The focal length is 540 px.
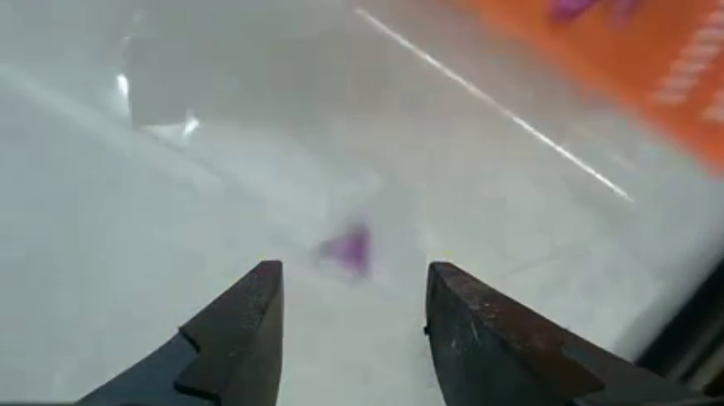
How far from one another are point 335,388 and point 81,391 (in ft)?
0.385

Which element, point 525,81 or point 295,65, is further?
point 525,81

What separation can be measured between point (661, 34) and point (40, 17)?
0.787ft

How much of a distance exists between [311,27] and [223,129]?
0.052m

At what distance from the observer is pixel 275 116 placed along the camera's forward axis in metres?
0.212

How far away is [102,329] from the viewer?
22.8 cm

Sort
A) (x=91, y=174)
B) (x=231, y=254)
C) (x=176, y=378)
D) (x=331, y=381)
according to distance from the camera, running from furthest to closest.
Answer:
(x=331, y=381)
(x=231, y=254)
(x=91, y=174)
(x=176, y=378)

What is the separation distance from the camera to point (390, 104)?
0.221m

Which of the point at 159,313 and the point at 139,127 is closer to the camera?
the point at 139,127

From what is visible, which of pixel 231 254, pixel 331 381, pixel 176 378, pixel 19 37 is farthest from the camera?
pixel 331 381

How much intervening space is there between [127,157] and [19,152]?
0.040m

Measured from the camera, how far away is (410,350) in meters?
0.264

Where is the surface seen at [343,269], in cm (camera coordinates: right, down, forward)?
(-0.9, 3.0, 24.2)

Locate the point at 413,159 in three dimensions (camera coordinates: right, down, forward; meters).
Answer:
(0.021, -0.018, 0.231)

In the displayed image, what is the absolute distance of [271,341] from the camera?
84mm

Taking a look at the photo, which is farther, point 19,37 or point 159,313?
point 159,313

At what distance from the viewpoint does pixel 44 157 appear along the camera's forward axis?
0.653ft

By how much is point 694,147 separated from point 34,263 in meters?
0.250

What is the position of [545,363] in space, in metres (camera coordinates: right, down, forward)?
(0.023, 0.020, 0.070)

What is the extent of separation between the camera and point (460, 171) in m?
0.237

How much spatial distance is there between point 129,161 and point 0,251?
0.066 meters

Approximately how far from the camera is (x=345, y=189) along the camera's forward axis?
0.752 ft

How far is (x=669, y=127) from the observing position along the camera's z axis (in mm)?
197
